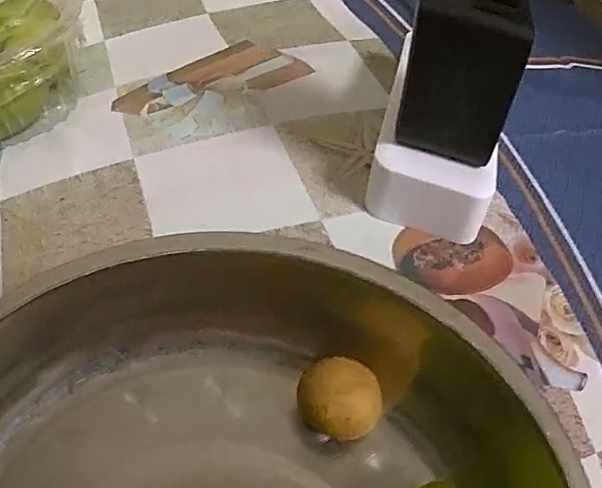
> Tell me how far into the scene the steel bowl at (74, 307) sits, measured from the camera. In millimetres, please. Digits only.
163
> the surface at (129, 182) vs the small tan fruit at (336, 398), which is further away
surface at (129, 182)
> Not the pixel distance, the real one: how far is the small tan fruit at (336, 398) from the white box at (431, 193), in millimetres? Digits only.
93
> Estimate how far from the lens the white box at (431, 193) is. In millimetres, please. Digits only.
205
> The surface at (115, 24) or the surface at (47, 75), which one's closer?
surface at (47, 75)
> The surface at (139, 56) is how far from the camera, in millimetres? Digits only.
292
